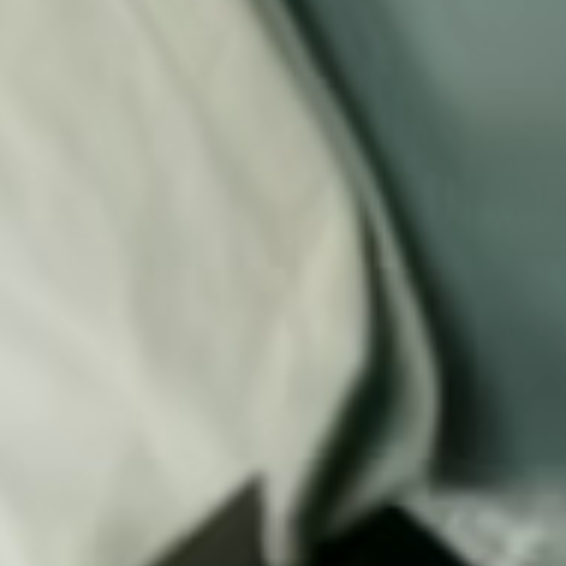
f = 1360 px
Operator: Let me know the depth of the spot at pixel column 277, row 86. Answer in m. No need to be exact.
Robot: Around 0.17 m.
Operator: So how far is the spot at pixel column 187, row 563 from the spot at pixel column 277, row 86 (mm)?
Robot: 60 mm or so.
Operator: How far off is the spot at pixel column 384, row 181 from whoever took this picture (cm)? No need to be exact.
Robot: That's 18 cm.
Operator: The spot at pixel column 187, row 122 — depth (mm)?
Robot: Around 179 mm.
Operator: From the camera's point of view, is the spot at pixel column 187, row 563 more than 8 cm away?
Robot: yes
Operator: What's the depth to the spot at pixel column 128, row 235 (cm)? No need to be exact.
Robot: It's roughly 20 cm from the lens.
